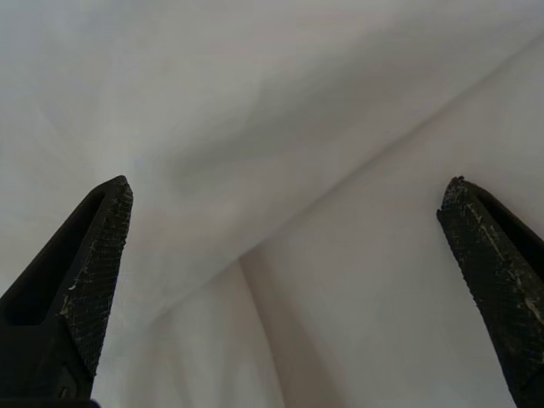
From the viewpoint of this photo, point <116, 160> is 14.6 centimeters away.
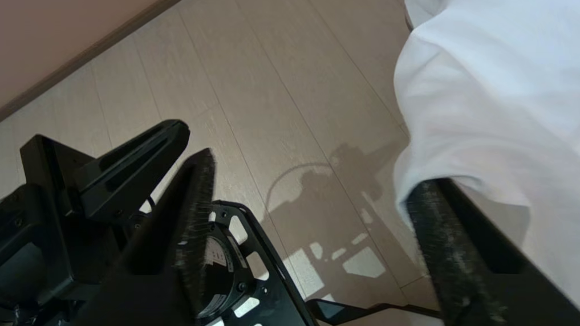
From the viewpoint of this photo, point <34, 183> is 21.4 centimeters away.
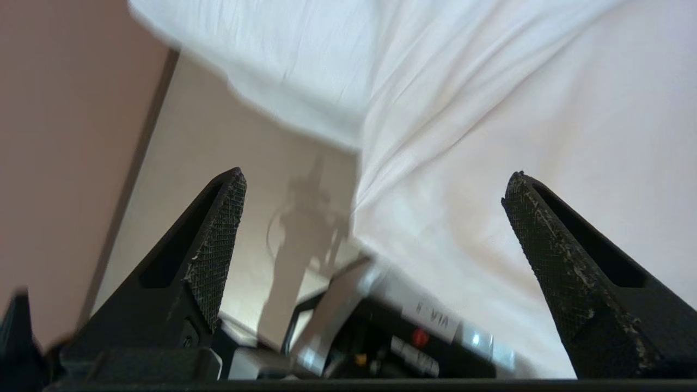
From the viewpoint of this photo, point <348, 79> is 34.4 centimeters away.
